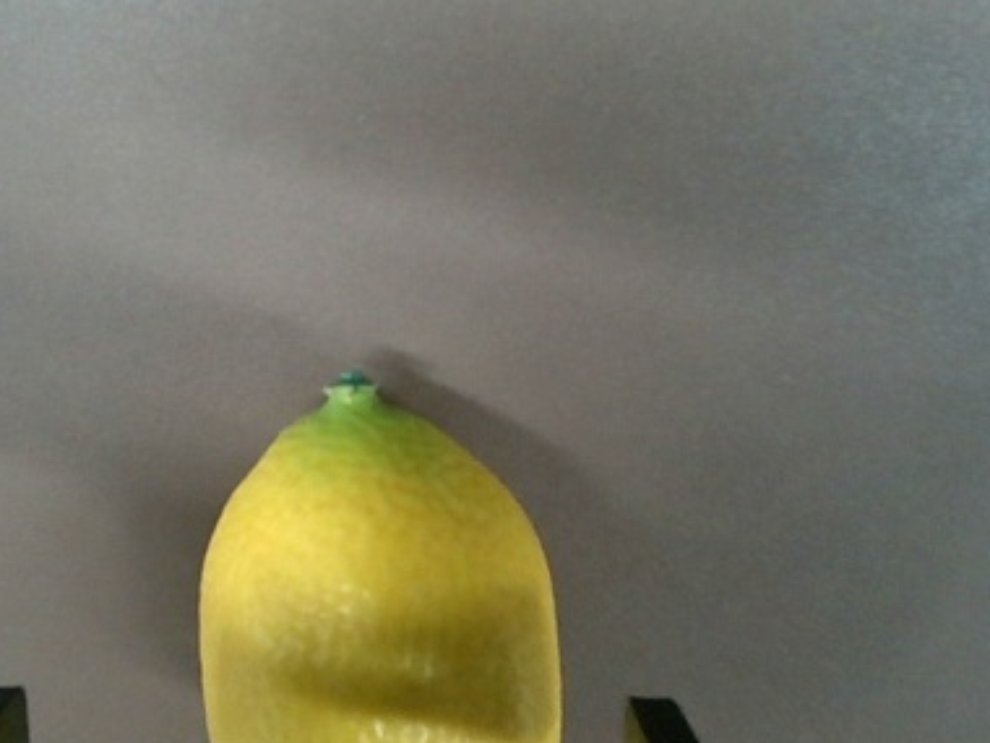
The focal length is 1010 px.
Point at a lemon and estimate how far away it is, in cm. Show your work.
Pixel: (373, 606)
Endpoints: (203, 650), (553, 623)
Apparent span = √((553 − 203)² + (650 − 623)²) = 351 px
Actual span ≈ 5.8 cm
Distance = focal length × actual span ÷ apparent span = 1010 × 5.8 ÷ 351 = 16.7 cm
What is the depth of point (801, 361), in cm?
19.1
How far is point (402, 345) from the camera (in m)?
0.193
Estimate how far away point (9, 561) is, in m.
0.213
